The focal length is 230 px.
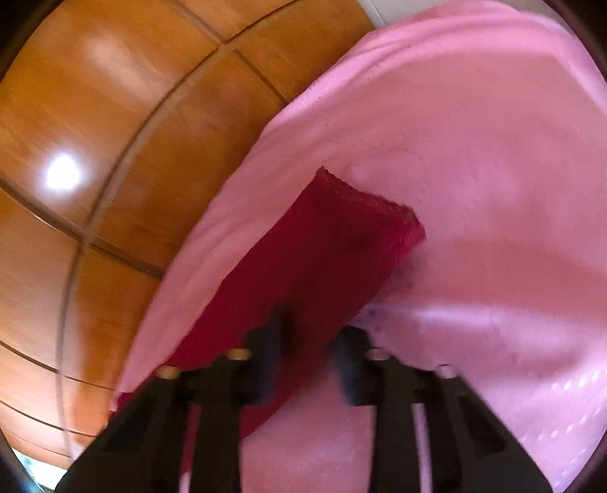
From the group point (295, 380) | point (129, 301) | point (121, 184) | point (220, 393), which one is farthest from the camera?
point (129, 301)

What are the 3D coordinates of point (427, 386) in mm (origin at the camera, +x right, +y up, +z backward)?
(46, -48, -65)

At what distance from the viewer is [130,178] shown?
11.12 inches

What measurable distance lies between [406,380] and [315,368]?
5.7 centimetres

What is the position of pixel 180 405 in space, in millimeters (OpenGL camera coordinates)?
(-42, -53, -60)

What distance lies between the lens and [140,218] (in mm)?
317

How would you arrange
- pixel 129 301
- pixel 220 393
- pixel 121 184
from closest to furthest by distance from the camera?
pixel 220 393 < pixel 121 184 < pixel 129 301

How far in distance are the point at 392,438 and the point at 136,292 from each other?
0.456 metres

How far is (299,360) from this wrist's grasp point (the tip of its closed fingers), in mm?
26

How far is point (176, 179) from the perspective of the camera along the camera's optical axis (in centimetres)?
33.2

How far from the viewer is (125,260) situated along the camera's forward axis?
0.323 m

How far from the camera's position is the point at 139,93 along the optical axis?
227mm

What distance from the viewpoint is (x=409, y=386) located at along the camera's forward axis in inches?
2.40

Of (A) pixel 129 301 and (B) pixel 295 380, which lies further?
(A) pixel 129 301

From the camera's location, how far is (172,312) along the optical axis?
0.256 metres

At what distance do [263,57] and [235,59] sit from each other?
54 millimetres

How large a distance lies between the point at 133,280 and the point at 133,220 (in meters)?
0.114

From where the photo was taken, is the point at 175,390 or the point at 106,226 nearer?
the point at 175,390

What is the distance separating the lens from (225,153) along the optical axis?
36.3 cm

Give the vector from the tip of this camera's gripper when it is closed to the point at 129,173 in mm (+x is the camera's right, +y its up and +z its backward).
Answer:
(-273, 164, -148)

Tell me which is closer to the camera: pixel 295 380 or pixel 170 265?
pixel 295 380

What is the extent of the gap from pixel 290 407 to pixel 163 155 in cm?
37.7

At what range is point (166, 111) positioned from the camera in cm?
27.0

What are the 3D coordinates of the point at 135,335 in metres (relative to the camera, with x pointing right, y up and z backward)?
(-0.347, -0.170, -0.375)

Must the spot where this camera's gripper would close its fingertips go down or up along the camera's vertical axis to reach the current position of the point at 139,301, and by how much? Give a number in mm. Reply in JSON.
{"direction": "down", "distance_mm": 56}

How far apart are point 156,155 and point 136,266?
195 millimetres

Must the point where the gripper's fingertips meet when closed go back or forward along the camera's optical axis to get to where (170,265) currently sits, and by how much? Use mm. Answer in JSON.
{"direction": "forward", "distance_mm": 217}
